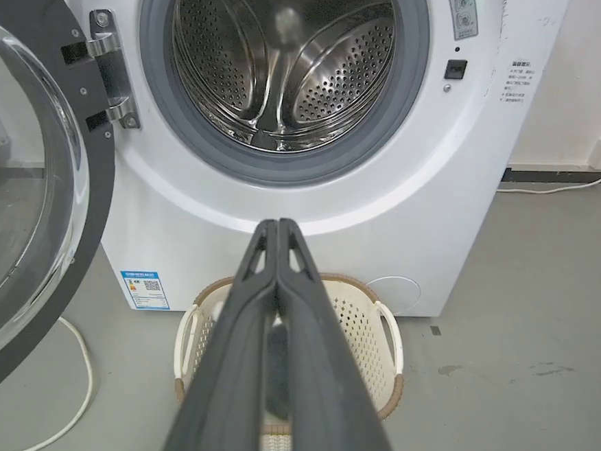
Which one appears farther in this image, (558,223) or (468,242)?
(558,223)

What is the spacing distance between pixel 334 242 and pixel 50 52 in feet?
1.39

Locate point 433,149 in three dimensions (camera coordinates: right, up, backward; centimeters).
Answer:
(17.8, 10.2, -45.3)

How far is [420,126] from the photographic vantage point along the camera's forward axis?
0.44 m

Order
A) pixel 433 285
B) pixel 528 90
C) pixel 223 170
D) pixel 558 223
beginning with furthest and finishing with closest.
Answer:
pixel 558 223 > pixel 433 285 > pixel 223 170 > pixel 528 90

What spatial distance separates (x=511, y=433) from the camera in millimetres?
532

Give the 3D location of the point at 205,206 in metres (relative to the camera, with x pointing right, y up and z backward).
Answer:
(-0.148, 0.029, -0.513)

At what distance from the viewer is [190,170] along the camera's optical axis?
478 mm

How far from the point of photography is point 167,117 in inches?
16.80

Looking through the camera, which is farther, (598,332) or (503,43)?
(598,332)

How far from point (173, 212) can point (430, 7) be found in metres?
0.42

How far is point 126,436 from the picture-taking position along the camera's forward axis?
50.9 centimetres

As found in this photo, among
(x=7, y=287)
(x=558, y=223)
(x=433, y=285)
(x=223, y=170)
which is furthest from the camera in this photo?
(x=558, y=223)

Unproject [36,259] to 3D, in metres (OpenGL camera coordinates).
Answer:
(-0.261, -0.034, -0.316)

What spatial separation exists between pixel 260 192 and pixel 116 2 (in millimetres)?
291

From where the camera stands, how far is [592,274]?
79.0 cm

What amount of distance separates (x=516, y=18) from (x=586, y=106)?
83.8 cm

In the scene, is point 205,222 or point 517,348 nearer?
point 205,222

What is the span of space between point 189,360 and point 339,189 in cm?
32.4

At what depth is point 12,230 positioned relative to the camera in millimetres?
318

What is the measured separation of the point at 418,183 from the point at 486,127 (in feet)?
0.35

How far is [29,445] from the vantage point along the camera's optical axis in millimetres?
492

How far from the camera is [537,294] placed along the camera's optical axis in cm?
74.6
